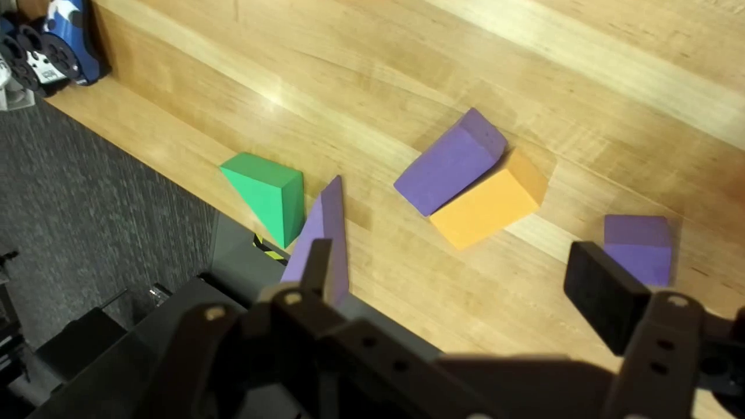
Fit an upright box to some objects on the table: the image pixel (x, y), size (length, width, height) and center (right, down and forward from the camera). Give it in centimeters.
- purple block: [473, 145], [7.3, 3.8, 4.1], [5.9, -3.7, 31.5] cm
- orange block: [514, 189], [7.5, 4.0, 4.3], [8.7, -0.9, 31.6] cm

